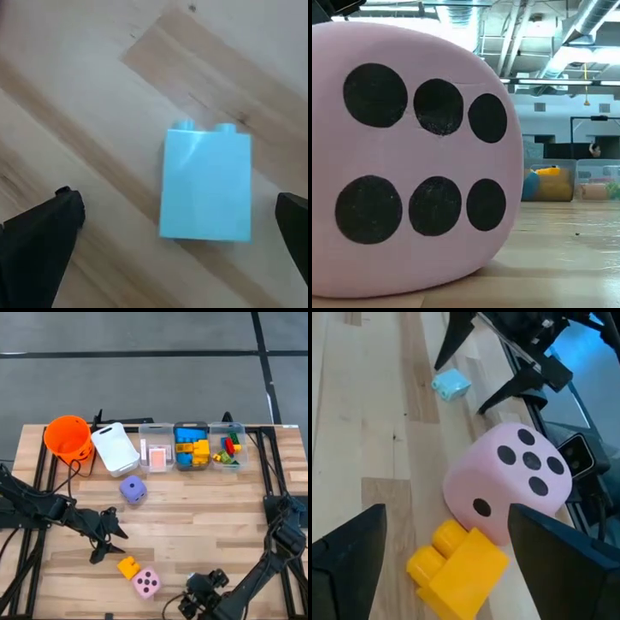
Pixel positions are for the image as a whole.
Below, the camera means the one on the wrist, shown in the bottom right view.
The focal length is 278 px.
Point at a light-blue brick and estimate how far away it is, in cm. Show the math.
Location: (450, 385)
Edge pixels: (440, 372), (461, 396)
Span in the image = sqrt((461 - 440)**2 + (396 - 372)**2) = 32 px
Actual span ~ 3.9 cm
Distance from the camera = focal length * actual span / span in the image = 278 * 3.9 / 32 = 33.9 cm
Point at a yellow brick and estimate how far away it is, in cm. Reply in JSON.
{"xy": [457, 567], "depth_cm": 20.4}
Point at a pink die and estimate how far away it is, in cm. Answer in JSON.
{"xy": [509, 479], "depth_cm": 20.0}
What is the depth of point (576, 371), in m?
2.38
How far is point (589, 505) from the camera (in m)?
0.32
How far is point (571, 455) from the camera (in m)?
0.32
